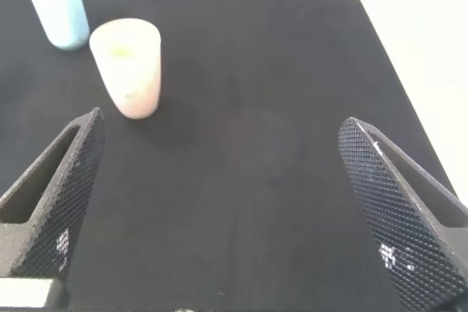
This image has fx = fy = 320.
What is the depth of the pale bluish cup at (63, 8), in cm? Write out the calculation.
Actual span ≈ 6.8 cm
Edge pixels: (40, 19), (82, 0)
Span in the image = √((82 - 40)² + (19 - 0)²) = 46 px
Depth = focal length × actual span / span in the image = 320 × 6.8 / 46 = 47.3 cm
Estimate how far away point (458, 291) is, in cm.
6.8
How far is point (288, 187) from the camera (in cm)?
36.1
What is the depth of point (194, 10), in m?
0.611
